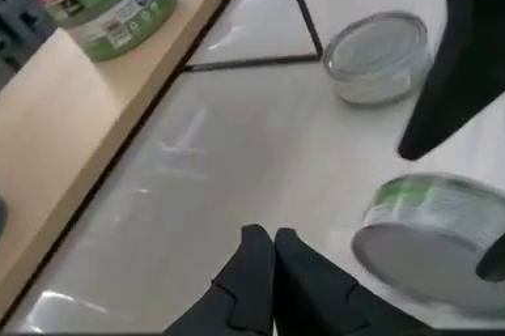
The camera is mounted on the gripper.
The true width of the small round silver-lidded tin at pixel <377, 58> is 8.1 cm.
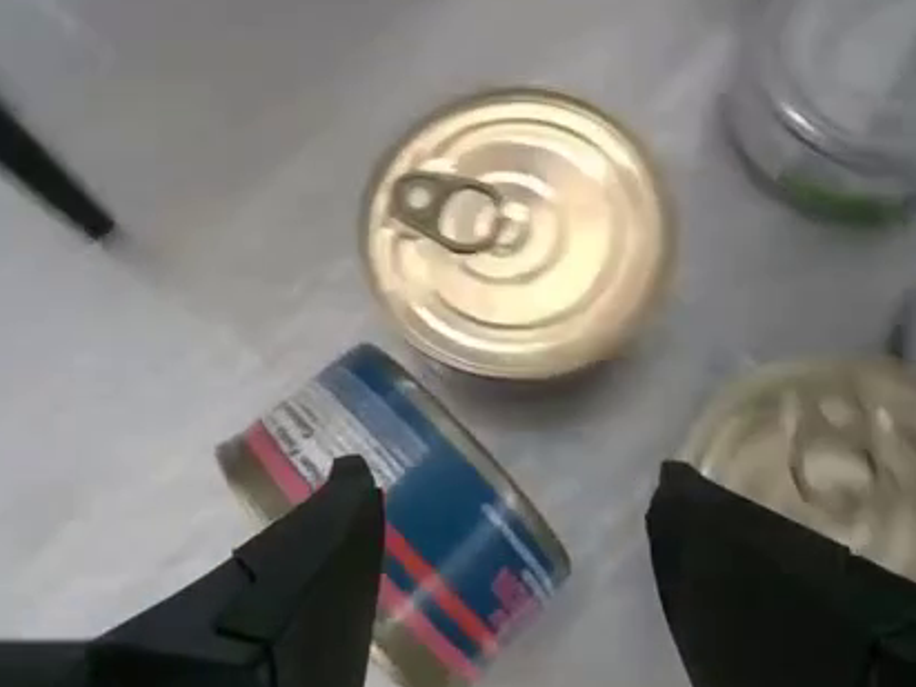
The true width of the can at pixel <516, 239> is 8.6 cm.
